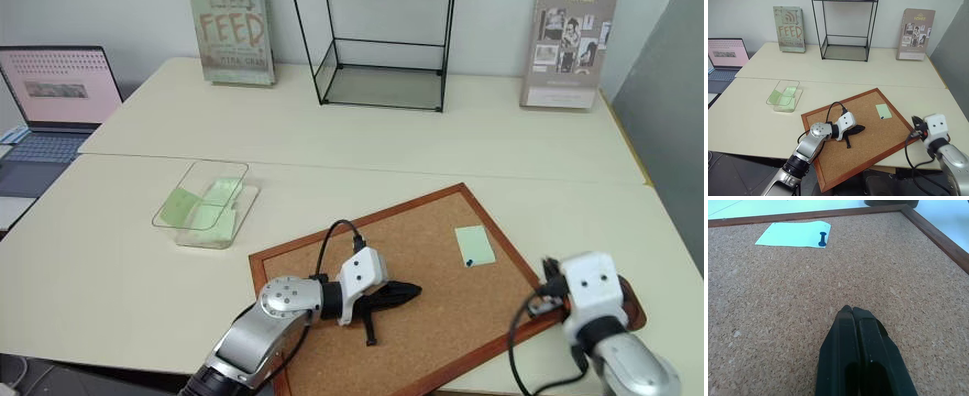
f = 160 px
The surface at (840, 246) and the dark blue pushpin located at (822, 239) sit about 23 mm from each other.
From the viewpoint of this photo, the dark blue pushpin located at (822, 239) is 170 mm away.
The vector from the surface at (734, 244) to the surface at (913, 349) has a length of 195 mm.
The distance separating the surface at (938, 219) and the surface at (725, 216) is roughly 315 mm.
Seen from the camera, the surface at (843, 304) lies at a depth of 114 mm.
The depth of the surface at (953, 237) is 182 mm.
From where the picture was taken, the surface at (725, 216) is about 248 mm away.
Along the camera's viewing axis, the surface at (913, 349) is 92 mm out.
